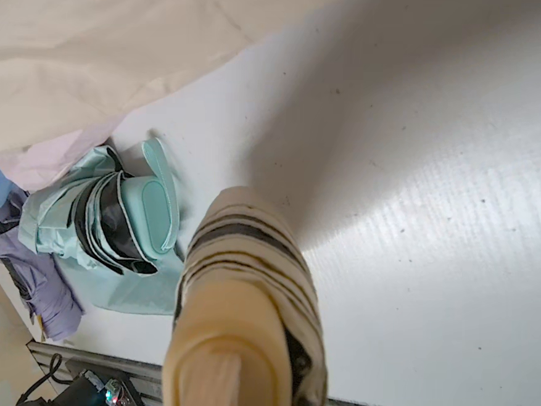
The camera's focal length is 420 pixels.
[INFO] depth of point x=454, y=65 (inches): 6.5
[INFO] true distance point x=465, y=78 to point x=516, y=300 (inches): 3.6
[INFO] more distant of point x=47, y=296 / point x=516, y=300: point x=47, y=296
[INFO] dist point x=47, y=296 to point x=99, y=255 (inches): 9.2
